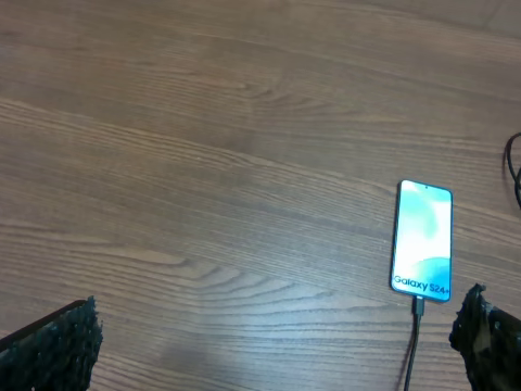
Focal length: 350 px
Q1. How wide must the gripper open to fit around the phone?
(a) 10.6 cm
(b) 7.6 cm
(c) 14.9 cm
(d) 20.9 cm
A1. (b)

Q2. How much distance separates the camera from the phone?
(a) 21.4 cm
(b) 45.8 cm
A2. (b)

